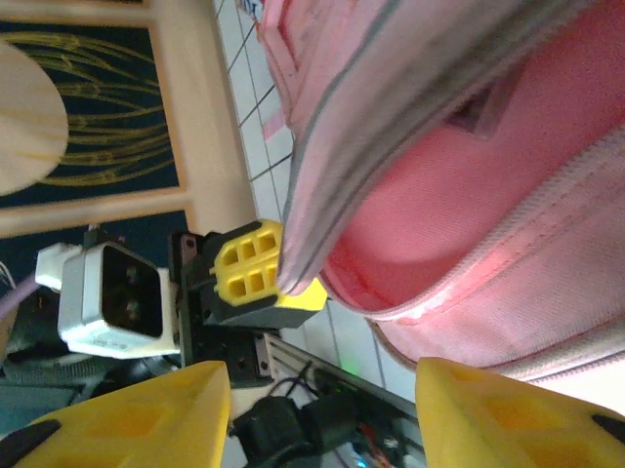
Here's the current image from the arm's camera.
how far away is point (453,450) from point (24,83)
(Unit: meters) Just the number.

0.812

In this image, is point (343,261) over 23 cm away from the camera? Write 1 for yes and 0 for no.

0

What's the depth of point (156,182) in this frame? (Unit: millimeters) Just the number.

714

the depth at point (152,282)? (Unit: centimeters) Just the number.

20.9

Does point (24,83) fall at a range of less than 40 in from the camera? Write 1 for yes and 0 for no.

1

